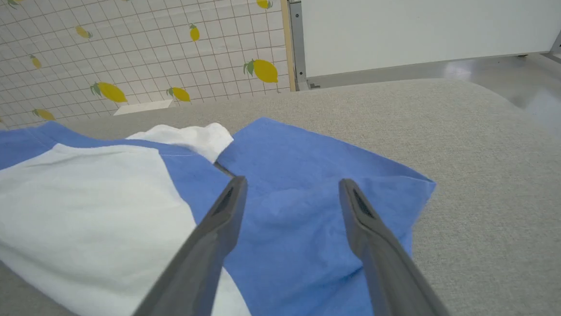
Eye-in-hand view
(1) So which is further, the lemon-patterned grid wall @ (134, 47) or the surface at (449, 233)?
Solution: The more distant is the lemon-patterned grid wall @ (134, 47).
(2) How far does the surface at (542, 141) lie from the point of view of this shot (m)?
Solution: The camera is 0.261 m from the surface at (542, 141).
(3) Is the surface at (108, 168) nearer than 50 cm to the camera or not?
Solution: yes
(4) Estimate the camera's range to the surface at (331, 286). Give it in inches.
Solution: Roughly 6.4 in.
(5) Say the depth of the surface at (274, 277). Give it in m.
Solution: Roughly 0.166 m from the viewpoint.
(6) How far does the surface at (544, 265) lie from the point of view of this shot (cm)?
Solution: Around 16.3 cm.
